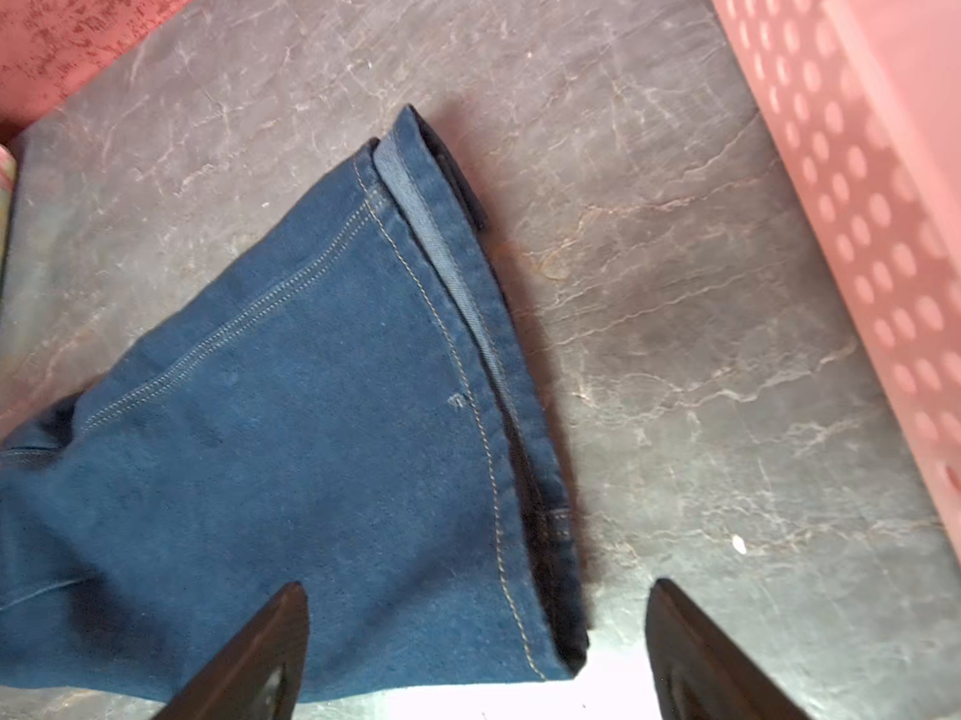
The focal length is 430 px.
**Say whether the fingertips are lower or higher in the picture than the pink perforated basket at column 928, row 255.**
Lower.

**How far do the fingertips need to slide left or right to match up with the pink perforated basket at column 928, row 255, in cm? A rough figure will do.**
Right: 11 centimeters.

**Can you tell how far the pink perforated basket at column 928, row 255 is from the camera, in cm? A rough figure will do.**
About 11 centimeters.

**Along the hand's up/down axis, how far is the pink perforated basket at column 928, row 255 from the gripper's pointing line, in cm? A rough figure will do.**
Up: 6 centimeters.

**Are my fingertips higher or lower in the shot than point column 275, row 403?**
Lower.

